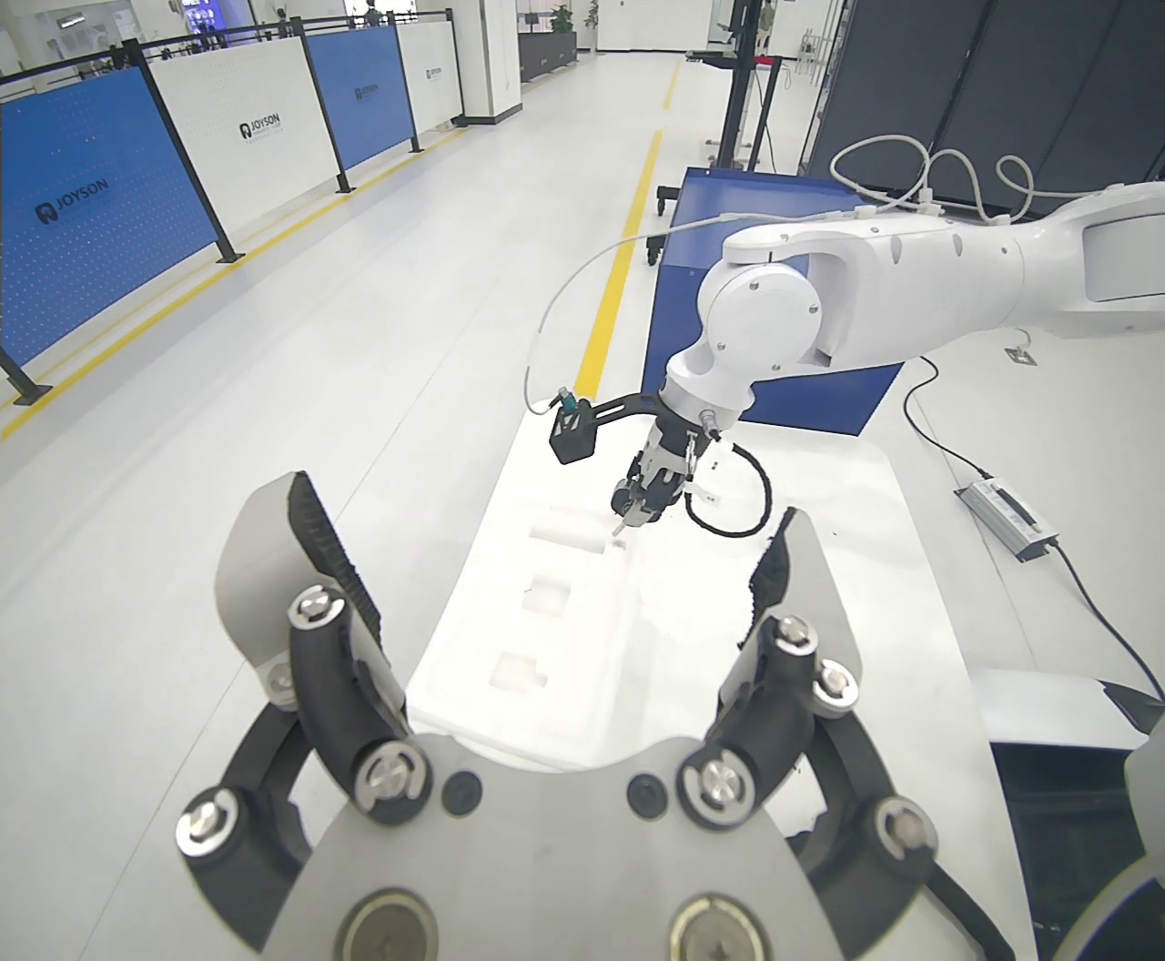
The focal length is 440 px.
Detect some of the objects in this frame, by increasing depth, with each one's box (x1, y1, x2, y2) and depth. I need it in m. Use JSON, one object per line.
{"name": "blue barrier panel", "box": [641, 168, 901, 435], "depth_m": 0.734}
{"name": "silver power adapter", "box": [956, 478, 1058, 562], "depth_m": 1.210}
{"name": "white barrier panel", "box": [151, 38, 338, 234], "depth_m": 2.702}
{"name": "blue barrier panel", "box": [308, 26, 414, 169], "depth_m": 3.497}
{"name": "white barrier panel", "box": [398, 20, 462, 133], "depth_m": 4.203}
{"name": "green potted plant", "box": [551, 5, 573, 33], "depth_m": 5.544}

